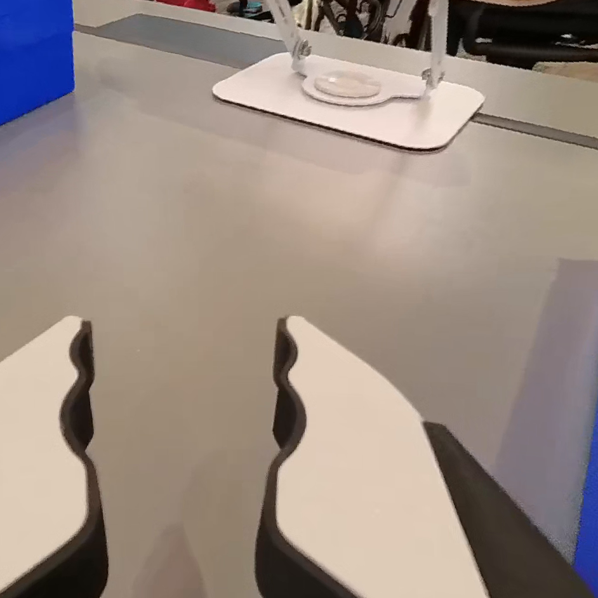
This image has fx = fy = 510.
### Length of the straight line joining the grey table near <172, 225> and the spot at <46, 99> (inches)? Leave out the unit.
9.6

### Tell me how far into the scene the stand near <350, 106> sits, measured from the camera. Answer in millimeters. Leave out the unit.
516

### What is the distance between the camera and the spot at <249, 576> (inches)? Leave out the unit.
6.6

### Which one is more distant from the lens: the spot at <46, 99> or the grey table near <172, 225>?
spot at <46, 99>

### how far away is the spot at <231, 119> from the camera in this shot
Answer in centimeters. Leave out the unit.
48.0

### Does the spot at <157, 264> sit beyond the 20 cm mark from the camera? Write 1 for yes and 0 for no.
1

